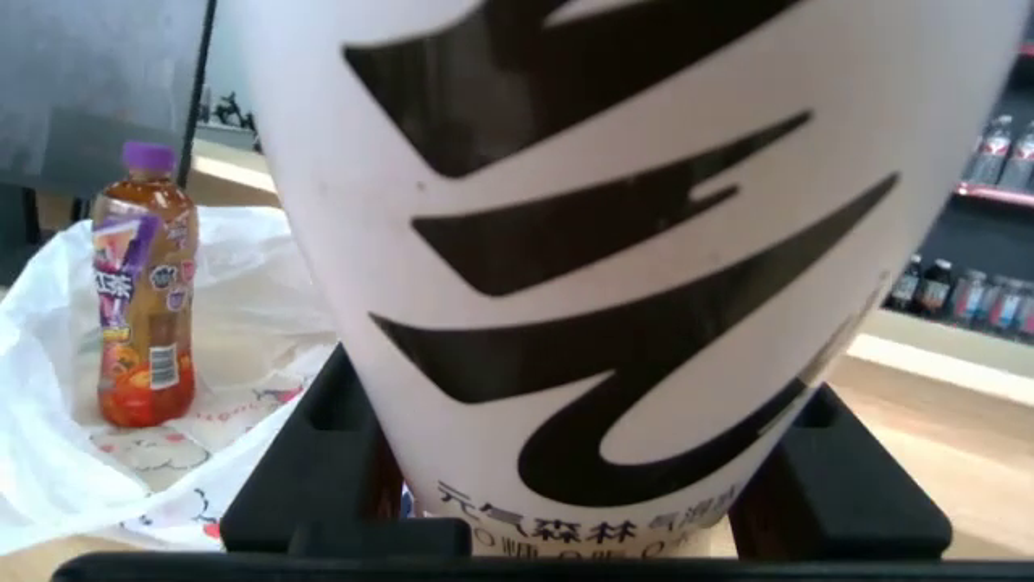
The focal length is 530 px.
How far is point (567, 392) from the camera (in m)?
0.055
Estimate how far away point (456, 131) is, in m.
0.041
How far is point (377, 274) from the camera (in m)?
0.052
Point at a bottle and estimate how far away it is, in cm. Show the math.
Pixel: (146, 212)
Edges: (145, 144), (145, 425)
Size in the image = 425 - 144 = 281 px
True size ≈ 21.8 cm
Distance from the camera = focal length * true size / size in the image = 530 * 21.8 / 281 = 41.1 cm
